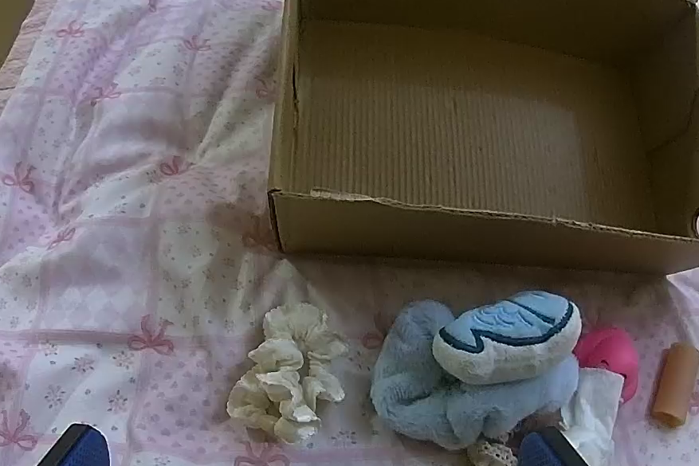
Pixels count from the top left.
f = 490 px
Which way should a wrist camera swing, right or left, to re-center its view from the cream scrunchie to the pink rubber duck?
right
Held up as a printed transparency and seen from its printed side, which side of the cream scrunchie would the blue plush toy be on, left or right?
right
If the pink rubber duck drifted to the right in the image, would it gain clearance from the blue plush toy?
yes
